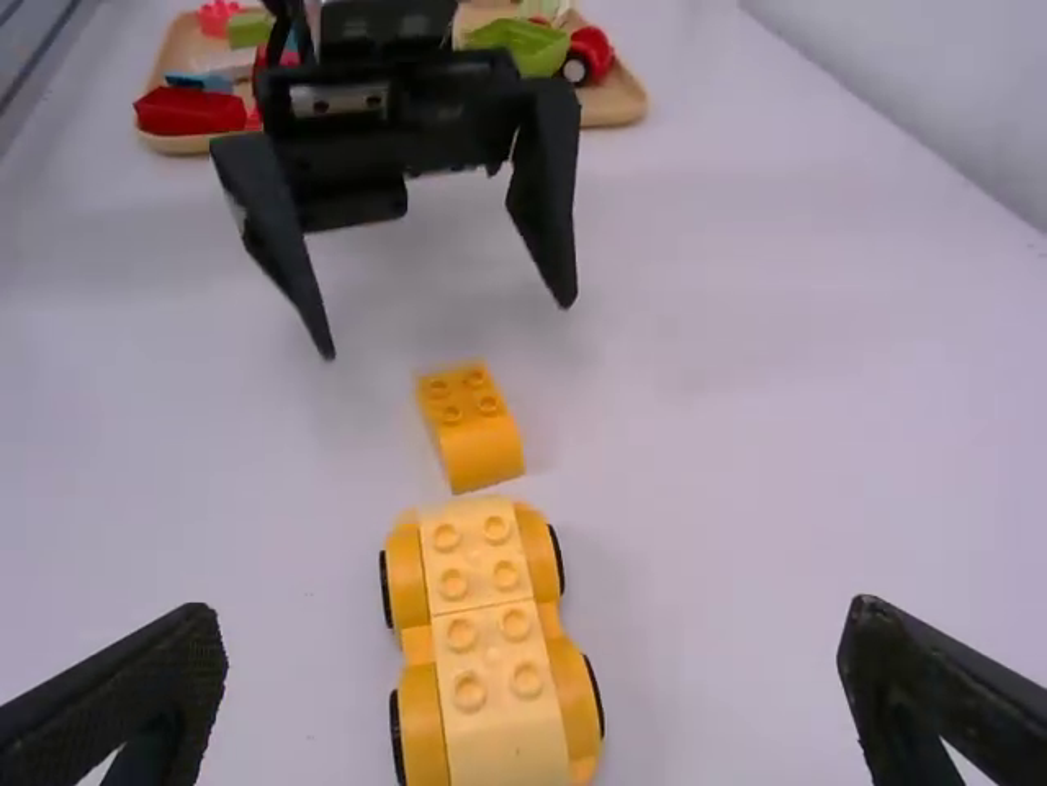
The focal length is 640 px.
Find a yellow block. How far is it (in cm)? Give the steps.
Position in the image: (467, 416)
Edges: (449, 370), (493, 483)
Apparent span = √((493 - 449)² + (483 - 370)²) = 121 px
Physical span ≈ 5.4 cm
Depth = focal length × physical span / apparent span = 640 × 5.4 / 121 = 28.6 cm
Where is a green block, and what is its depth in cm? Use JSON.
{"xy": [249, 28], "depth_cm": 51.8}
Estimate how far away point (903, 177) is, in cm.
46.2
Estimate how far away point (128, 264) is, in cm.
35.5
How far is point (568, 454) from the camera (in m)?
0.28
